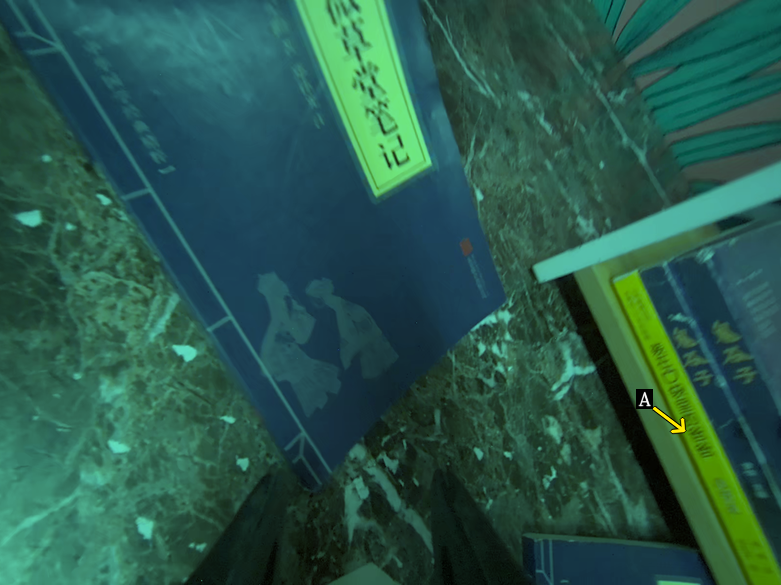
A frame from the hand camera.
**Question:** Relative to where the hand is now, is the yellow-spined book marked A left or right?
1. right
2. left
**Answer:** 1

